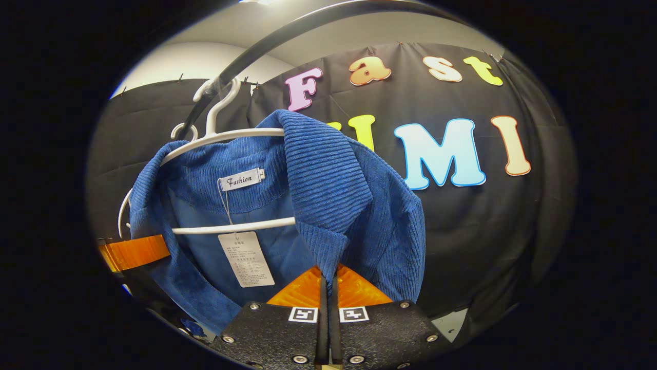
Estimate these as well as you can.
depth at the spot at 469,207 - 50 cm
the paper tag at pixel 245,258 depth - 17 cm
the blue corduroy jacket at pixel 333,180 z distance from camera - 13 cm
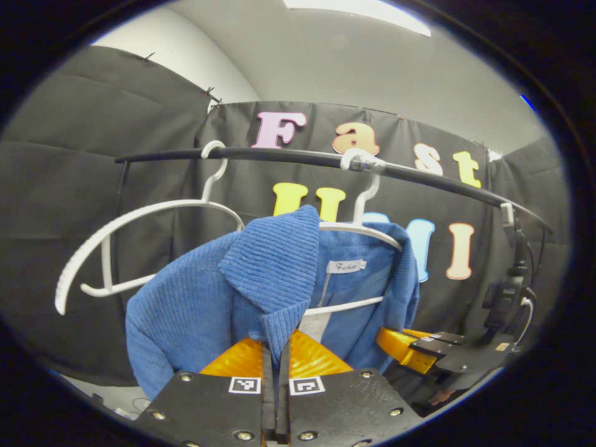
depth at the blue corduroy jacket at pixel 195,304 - 13 cm
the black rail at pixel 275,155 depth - 23 cm
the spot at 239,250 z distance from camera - 13 cm
